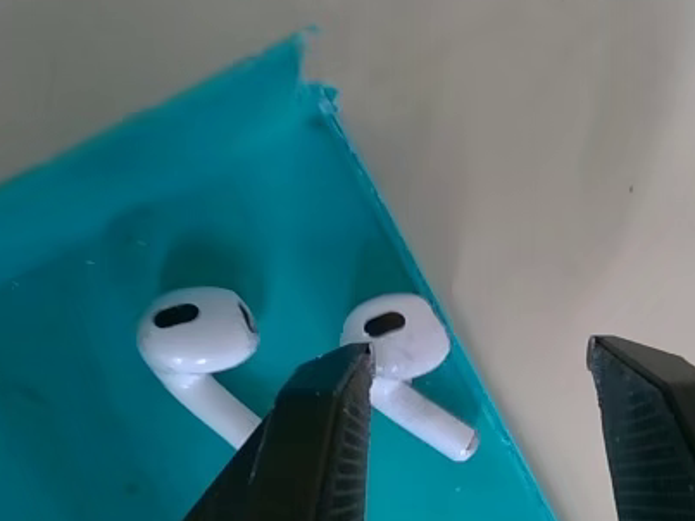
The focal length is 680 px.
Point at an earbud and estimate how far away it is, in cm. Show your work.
Position in the image: (199, 332)
Edges: (175, 396), (252, 319)
Size in pixels = √((252 − 175)² + (396 − 319)²) = 109 px
Real size ≈ 2.1 cm
Distance from the camera = focal length × real size ÷ size in pixels = 680 × 2.1 ÷ 109 = 13.1 cm
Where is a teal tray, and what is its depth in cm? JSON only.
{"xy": [2, 356], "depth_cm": 13.7}
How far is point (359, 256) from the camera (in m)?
0.14
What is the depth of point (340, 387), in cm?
8.0
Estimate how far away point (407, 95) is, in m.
0.15
